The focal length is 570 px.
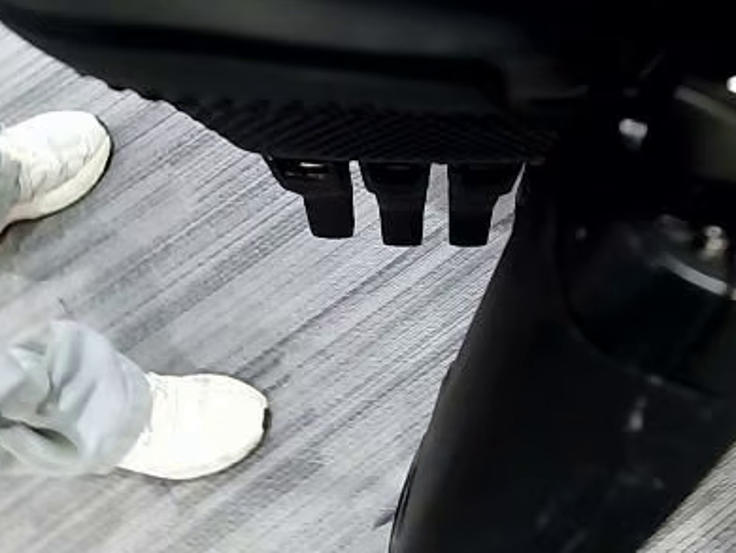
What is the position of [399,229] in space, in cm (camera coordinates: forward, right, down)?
(15.8, 0.9, -1.3)

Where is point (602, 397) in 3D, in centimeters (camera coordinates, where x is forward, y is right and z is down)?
(5.8, 2.5, 1.3)

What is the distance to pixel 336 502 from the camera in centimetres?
58.1

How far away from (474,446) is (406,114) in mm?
42

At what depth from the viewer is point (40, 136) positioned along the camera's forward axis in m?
0.769

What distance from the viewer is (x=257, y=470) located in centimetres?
60.9

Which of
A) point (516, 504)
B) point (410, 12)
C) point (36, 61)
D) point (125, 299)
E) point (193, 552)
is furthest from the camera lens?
point (36, 61)

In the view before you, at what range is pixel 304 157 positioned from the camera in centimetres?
8.9

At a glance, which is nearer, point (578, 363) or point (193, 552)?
point (578, 363)

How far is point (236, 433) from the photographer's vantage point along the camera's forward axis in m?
0.596

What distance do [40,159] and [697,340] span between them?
0.837m

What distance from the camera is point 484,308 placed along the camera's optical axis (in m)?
0.074

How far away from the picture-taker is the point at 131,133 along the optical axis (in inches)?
30.82

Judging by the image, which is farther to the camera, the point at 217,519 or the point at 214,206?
the point at 214,206

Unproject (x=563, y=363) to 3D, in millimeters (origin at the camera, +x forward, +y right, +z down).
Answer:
(59, 21, 9)

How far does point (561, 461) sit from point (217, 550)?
0.615m

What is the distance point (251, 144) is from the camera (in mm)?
82

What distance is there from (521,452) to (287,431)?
1.897 ft

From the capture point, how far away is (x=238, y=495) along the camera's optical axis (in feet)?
1.982

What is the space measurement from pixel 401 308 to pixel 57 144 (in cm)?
47.1

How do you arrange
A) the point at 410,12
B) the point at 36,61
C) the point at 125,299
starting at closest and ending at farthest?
the point at 410,12
the point at 125,299
the point at 36,61

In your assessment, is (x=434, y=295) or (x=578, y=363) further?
(x=434, y=295)
